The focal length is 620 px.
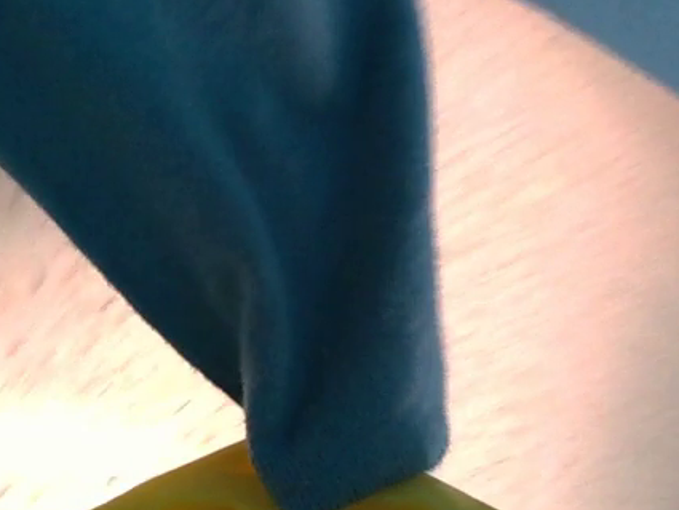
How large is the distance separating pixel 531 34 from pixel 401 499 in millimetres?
249

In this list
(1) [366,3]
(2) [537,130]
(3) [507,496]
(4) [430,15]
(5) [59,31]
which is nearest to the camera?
(5) [59,31]

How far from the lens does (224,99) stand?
15.2 centimetres

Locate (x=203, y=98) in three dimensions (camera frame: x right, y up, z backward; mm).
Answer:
(-33, 38, -148)

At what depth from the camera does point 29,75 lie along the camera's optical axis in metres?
0.13

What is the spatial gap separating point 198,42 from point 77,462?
0.399ft

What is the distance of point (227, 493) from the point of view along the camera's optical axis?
7.1 cm

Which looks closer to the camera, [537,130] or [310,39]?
[310,39]

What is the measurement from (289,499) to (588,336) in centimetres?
34.0

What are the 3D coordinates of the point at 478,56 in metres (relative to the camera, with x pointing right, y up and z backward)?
(0.056, 0.080, -0.254)

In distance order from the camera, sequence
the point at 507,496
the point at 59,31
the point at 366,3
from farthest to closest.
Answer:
1. the point at 507,496
2. the point at 366,3
3. the point at 59,31

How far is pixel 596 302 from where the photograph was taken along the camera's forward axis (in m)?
0.37

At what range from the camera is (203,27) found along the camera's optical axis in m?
0.15

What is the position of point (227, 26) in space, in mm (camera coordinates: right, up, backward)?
(-29, 58, -156)

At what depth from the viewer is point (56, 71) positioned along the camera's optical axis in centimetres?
13.1

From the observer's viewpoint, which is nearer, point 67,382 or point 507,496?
point 67,382

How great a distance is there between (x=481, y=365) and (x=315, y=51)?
18.9 centimetres

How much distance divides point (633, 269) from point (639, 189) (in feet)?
0.17

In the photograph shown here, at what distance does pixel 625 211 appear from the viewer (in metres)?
0.37

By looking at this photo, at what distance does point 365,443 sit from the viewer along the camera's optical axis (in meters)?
0.09

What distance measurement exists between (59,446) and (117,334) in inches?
1.36

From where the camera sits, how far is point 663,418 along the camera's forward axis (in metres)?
0.49

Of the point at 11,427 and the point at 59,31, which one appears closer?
the point at 59,31
